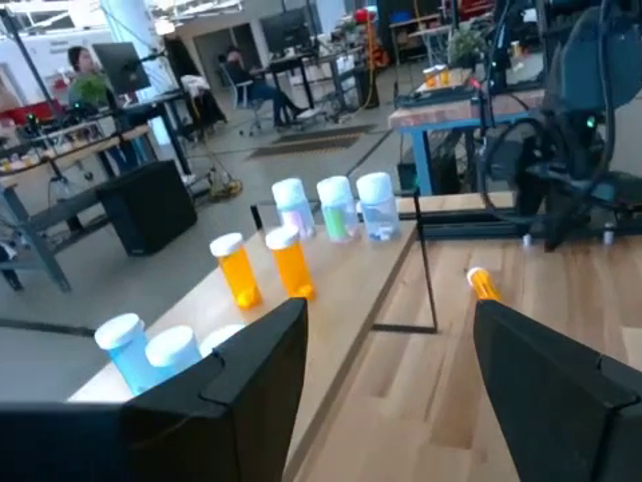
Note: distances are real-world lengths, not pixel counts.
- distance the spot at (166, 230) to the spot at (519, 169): 3.24 meters.
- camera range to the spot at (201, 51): 5.30 meters.
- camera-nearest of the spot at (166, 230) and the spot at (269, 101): The spot at (166, 230).
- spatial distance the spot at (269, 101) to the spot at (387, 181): 5.56 meters.
